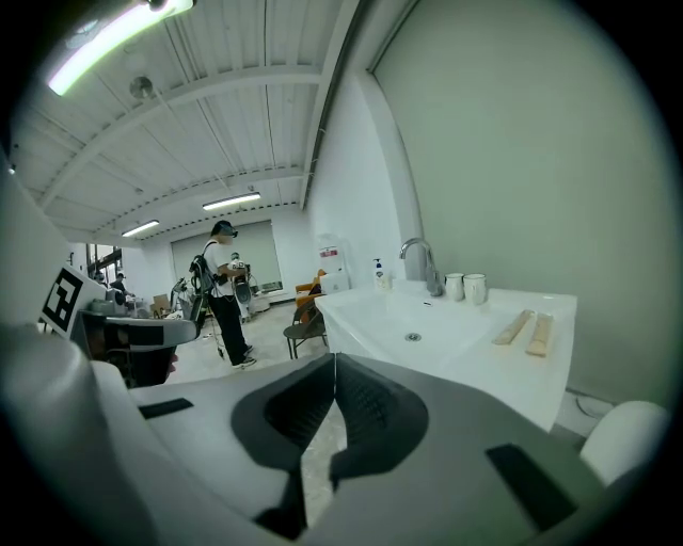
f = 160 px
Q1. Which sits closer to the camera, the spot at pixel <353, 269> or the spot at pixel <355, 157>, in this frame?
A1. spot at pixel <355, 157>

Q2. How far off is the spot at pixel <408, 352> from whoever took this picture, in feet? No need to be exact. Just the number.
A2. 2

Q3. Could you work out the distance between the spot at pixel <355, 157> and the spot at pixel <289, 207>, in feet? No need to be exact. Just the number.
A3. 11

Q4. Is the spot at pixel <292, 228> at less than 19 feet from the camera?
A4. yes

